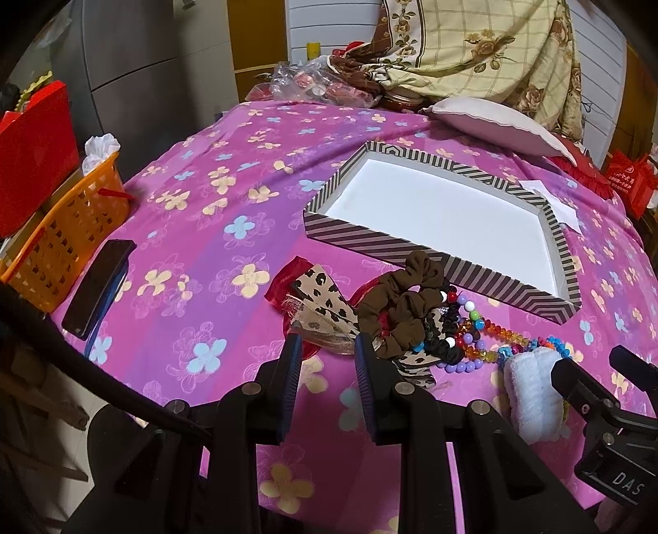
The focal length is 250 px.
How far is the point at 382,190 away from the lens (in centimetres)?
34.1

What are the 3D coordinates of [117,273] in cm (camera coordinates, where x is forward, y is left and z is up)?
(24.6, 28.0, 0.3)

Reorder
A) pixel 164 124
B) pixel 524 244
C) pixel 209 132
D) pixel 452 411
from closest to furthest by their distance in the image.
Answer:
pixel 452 411 < pixel 524 244 < pixel 209 132 < pixel 164 124

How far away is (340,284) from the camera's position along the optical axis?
24.3 cm

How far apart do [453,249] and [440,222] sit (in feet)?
0.160

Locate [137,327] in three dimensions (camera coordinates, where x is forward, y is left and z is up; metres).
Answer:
(0.209, 0.204, -0.055)

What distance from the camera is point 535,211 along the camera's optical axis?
1.031ft

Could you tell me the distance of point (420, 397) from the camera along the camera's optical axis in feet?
0.232

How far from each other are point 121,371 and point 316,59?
1.127 metres

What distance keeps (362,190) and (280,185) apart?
4.77 inches

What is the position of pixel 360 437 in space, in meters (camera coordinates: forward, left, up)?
(0.155, -0.023, -0.117)

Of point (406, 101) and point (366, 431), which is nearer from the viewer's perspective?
point (366, 431)

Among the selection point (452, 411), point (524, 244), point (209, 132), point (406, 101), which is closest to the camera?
point (452, 411)

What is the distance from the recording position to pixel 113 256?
0.262 m

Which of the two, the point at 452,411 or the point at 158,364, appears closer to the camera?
the point at 452,411

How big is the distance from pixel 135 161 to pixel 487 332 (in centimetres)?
135.8

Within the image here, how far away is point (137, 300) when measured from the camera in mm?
231

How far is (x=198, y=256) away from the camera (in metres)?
0.270

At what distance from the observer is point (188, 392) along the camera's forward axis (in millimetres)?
172

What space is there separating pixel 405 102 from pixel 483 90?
0.306 metres

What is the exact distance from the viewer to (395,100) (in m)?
0.737

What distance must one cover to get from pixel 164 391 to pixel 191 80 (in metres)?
1.777

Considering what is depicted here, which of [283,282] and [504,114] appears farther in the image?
[504,114]
